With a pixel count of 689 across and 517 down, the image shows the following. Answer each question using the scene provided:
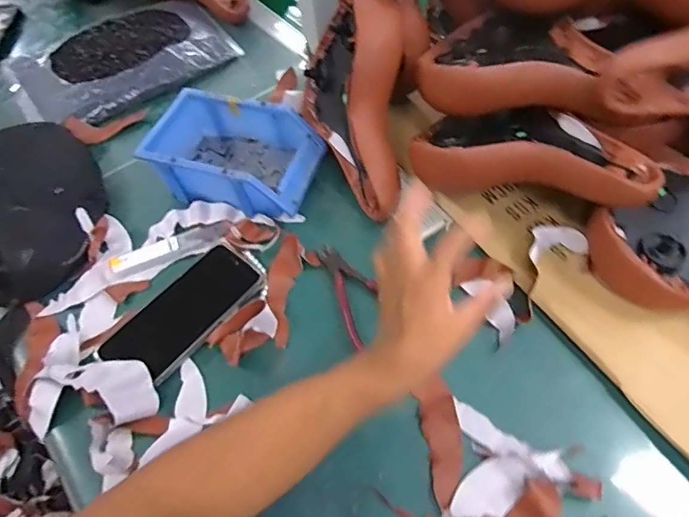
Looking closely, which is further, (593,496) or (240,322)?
(240,322)

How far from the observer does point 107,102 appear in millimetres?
701

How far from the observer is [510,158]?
17.90 inches

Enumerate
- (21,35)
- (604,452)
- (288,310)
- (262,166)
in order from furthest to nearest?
(21,35), (262,166), (288,310), (604,452)

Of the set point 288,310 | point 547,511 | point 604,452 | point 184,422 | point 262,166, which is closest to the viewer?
point 547,511

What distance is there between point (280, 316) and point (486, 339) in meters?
0.211

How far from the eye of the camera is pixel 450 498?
38.7cm

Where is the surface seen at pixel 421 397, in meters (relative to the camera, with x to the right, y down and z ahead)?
(0.072, 0.130, 0.434)

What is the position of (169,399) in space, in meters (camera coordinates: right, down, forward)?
(-0.165, 0.134, 0.465)

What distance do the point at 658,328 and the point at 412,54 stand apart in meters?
0.395

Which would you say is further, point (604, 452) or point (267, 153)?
point (267, 153)

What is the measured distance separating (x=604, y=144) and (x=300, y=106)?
38.5cm

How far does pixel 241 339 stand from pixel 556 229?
0.341m

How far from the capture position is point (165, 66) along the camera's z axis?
72.3 centimetres

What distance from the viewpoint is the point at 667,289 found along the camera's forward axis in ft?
1.341

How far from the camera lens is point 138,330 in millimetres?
494

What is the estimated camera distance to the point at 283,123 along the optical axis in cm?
58.3

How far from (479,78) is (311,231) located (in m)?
0.248

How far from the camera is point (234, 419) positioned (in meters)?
0.372

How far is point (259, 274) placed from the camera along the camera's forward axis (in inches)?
19.92

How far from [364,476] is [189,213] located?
35.9cm

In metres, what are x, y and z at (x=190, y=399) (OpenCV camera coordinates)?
(-0.145, 0.133, 0.461)

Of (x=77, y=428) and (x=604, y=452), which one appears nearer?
(x=604, y=452)
